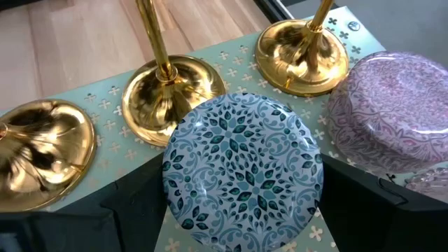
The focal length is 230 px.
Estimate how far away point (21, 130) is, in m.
0.120
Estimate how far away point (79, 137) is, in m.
0.133
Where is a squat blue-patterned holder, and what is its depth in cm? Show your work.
Position in the image: (243, 171)
Endpoints: (162, 172), (323, 172)
Span in the image = 323 − 162 = 161 px
True span ≈ 5.9 cm
Distance from the camera = focal length × true span ÷ span in the image = 230 × 5.9 ÷ 161 = 8.4 cm
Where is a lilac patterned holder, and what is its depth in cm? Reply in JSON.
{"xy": [392, 111], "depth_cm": 10.4}
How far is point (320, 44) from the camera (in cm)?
15.1
